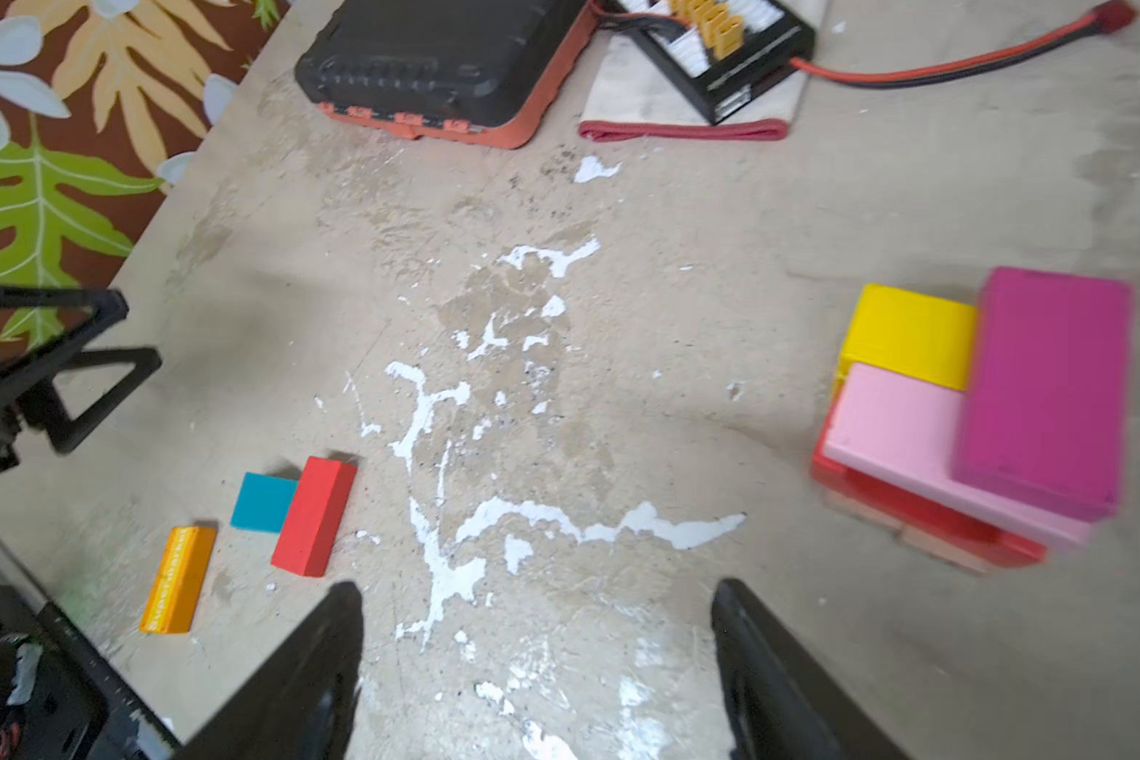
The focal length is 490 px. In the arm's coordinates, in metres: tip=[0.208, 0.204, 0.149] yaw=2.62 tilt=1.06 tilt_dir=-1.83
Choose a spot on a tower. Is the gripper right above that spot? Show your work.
Tower: pixel (968, 426)
Spot straight below the gripper: (666, 627)
Offset right in the picture ≈ 0.101 m
Offset up in the picture ≈ 0.041 m
Picture right, in the arm's axes = (cos(yaw), sin(yaw)) = (cos(2.62), sin(2.62)) = (-0.867, 0.498)
Picture up, in the arm's axes = (-sin(yaw), cos(yaw)) = (-0.498, -0.867)
Move = offset right × picture right + offset up × picture up = 0.101 × (-0.867, 0.498) + 0.041 × (-0.498, -0.867) = (-0.108, 0.015) m
Target = tip + move = (0.208, 0.204) + (-0.108, 0.015) = (0.100, 0.219) m
Distance to move = √((-0.108)² + 0.015²) = 0.109 m
Lined up (within 0.02 m)? 0.109 ≥ 0.02, so no
